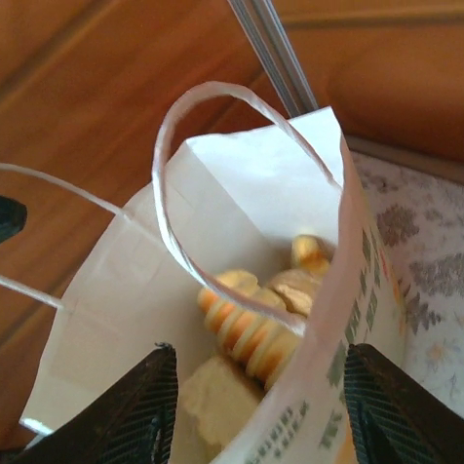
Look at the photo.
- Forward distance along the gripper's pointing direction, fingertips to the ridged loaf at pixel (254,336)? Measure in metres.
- I'd say 0.137 metres.
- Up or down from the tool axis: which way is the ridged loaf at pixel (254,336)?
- Shift down.
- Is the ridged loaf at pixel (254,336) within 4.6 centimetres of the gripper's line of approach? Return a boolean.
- false
